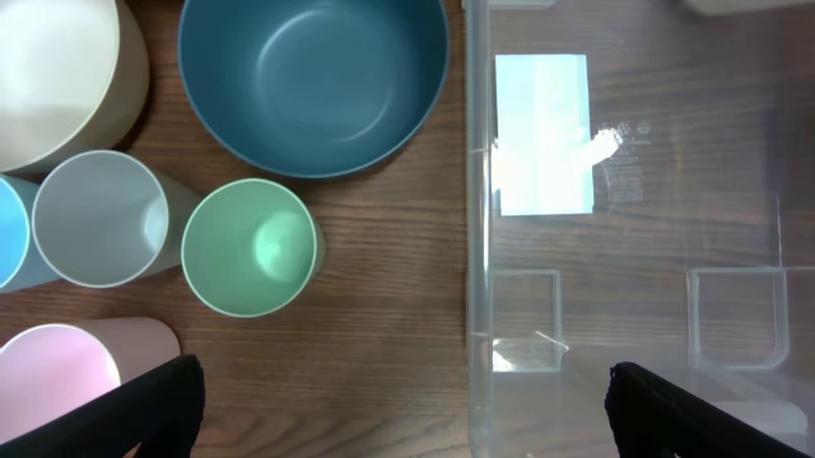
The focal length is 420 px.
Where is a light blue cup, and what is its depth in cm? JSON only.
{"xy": [27, 272], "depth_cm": 23.5}
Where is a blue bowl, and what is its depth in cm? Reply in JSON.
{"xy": [312, 74], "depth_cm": 31.6}
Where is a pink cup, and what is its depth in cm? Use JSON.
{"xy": [66, 361], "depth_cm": 26.8}
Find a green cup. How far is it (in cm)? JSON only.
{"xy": [252, 247], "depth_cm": 30.6}
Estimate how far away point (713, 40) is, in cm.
32.0
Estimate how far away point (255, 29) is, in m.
0.30
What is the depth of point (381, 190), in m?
0.32
